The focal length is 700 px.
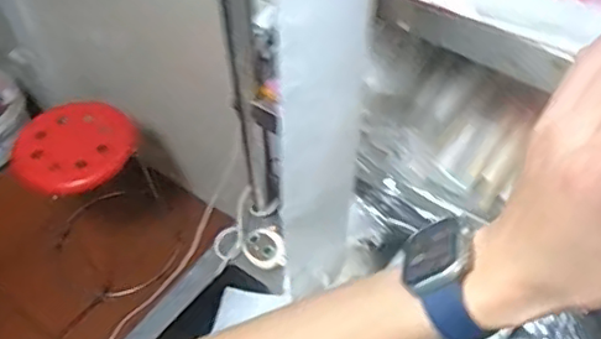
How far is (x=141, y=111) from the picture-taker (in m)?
2.171

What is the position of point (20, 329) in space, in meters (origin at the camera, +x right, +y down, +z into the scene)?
(-0.722, 0.416, 1.877)

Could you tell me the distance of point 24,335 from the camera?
1872 millimetres

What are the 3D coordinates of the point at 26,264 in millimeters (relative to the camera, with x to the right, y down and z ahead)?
(-735, 257, 1957)

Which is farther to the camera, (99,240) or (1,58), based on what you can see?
(1,58)

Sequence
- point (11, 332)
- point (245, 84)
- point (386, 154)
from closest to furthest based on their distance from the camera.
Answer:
point (386, 154), point (245, 84), point (11, 332)

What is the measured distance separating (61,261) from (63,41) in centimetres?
67.3

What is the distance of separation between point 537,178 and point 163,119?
1.944 m

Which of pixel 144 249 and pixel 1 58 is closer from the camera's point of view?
pixel 144 249

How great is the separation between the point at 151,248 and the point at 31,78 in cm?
67.8

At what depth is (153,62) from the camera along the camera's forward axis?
2131 millimetres

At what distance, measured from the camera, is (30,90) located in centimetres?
218.8

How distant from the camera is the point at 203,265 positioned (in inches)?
40.16

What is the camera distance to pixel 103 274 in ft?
6.320

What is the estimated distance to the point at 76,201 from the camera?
198.7 centimetres

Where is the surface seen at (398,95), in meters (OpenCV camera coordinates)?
(0.112, -0.083, 0.791)

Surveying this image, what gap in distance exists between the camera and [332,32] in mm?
615

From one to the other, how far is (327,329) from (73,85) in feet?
6.447

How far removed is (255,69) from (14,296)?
1.342m

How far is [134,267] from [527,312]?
5.587 ft

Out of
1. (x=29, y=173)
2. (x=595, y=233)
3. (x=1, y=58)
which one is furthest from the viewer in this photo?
(x=1, y=58)

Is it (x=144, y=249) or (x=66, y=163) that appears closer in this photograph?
(x=66, y=163)

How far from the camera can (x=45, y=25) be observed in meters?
2.167
